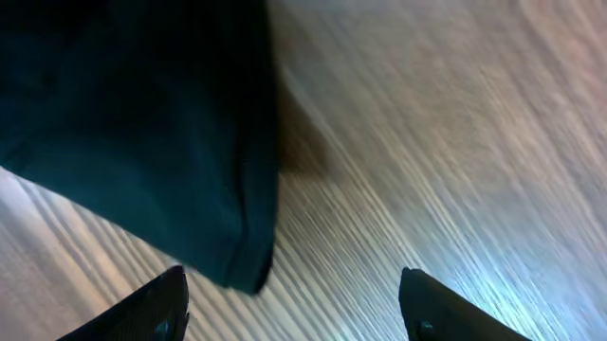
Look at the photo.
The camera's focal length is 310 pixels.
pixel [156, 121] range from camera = 14.1 cm.
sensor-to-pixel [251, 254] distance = 14.7 cm.
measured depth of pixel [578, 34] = 10.6 cm.
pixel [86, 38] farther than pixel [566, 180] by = 2.3 cm.
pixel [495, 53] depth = 11.2 cm.
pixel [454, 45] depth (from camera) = 11.4 cm.
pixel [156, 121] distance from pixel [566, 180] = 17.1 cm.
